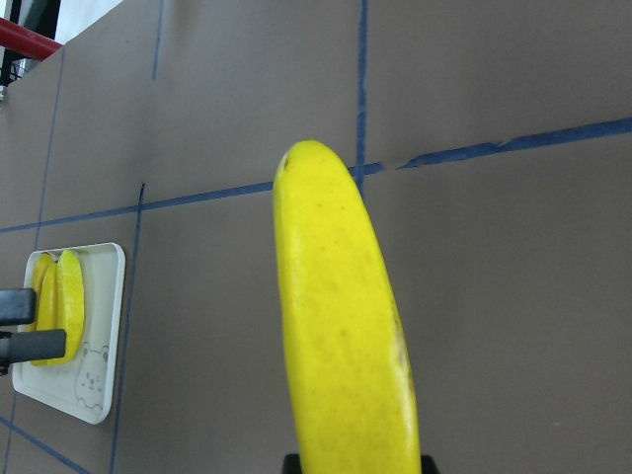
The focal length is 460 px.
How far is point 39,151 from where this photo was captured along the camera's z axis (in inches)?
39.97

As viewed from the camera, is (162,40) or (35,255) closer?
(162,40)

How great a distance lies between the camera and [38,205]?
97.0 centimetres

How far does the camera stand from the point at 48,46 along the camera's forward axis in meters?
1.173

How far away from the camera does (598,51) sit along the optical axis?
0.318 meters

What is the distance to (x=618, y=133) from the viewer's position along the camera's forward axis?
0.994ft

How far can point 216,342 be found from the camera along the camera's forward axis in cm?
53.2

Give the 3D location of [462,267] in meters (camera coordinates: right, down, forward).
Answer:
(0.114, 0.025, 0.357)

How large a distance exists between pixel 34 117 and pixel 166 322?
77.4 cm

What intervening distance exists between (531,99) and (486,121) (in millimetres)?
36

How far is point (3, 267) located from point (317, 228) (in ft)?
3.867

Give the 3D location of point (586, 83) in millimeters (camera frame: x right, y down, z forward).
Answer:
(189, -107, 320)

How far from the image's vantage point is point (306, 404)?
4.57 inches

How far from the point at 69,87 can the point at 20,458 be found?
73.2 centimetres

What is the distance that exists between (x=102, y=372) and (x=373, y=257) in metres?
0.681

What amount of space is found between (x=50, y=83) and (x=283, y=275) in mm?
1137

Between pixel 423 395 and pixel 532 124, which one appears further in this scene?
pixel 423 395

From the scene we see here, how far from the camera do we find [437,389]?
0.356m

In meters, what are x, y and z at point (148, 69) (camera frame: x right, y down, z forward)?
(-0.273, -0.268, 0.738)

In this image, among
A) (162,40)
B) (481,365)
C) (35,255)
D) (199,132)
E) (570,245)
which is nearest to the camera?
(570,245)

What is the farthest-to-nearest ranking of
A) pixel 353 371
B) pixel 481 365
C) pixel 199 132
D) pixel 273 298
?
pixel 199 132, pixel 273 298, pixel 481 365, pixel 353 371

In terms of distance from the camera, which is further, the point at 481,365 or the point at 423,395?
the point at 423,395

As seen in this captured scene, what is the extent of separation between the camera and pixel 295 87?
1.671ft
